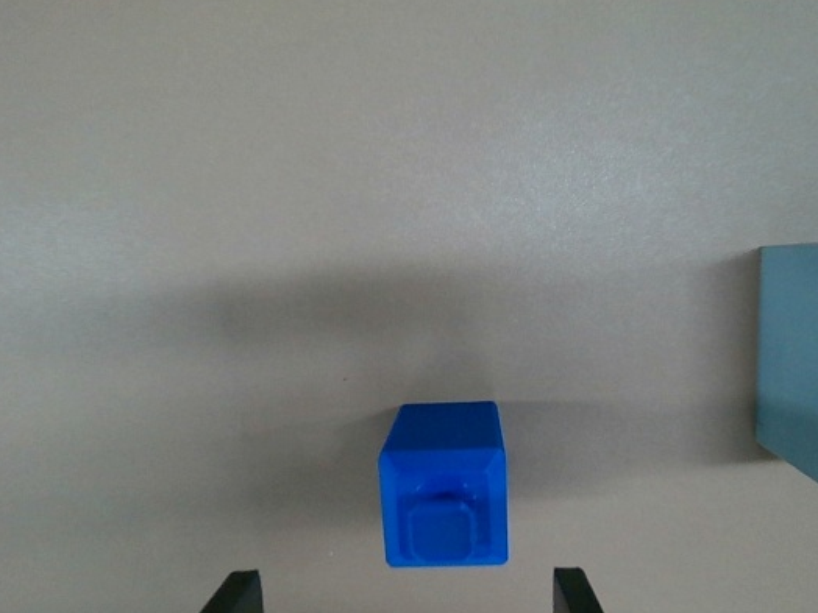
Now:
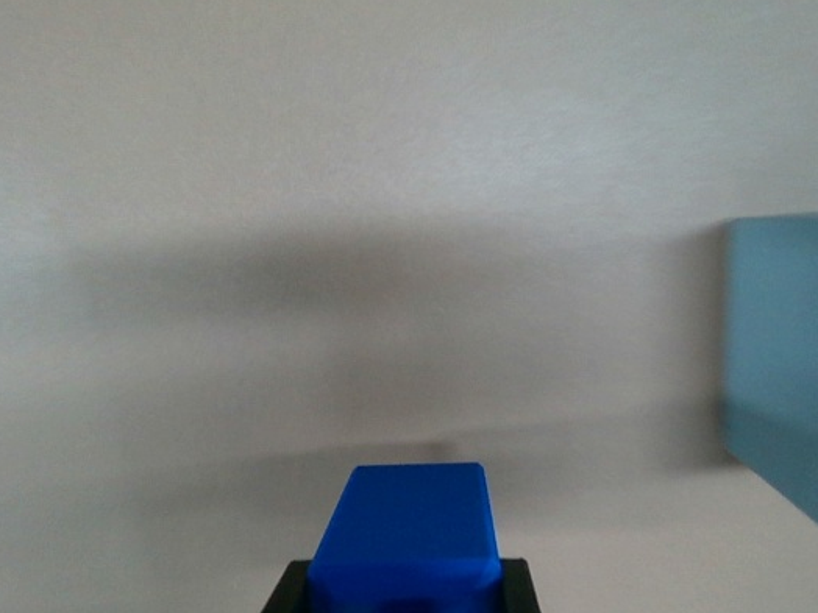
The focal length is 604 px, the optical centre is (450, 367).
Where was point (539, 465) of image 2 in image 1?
[595, 456]
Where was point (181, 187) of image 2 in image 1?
[301, 217]
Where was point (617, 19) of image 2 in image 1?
[667, 82]
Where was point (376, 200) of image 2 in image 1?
[463, 228]
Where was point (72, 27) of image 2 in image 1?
[220, 88]
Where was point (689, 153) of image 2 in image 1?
[726, 191]
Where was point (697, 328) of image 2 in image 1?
[733, 339]
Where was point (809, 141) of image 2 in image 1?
out of view
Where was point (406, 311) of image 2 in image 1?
[485, 321]
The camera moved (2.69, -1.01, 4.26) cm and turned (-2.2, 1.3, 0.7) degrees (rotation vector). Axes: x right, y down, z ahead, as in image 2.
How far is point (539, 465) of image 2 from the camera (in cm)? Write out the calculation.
Match in image 1: (595, 456)
Lens distortion: small
Without the rotation = (595, 456) rotated by (2.2, -1.3, -0.7) degrees = (581, 430)
Parallax in x = 581 - 539 = 42 px
Pixels from centre = 581 - 450 = 131 px
Depth = (focal length · move right - pixels from centre · move ahead) / parallax = (604 · 2.69 - 131 · 4.26) / 42 = (1624.76 - 558.06) / 42 = 1066.7 / 42 = 25.4 cm
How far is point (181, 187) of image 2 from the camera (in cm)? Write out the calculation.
Match in image 1: (301, 217)
Lens distortion: small
Without the rotation = (301, 217) rotated by (2.2, -1.3, -0.7) degrees = (283, 193)
Parallax in x = 283 - 181 = 102 px
Pixels from centre = 283 - 450 = -167 px
Depth = (focal length · move right - pixels from centre · move ahead) / parallax = (604 · 2.69 - (-167) · 4.26) / 102 = (1624.76 - (-711.42)) / 102 = 2336.18 / 102 = 22.9 cm
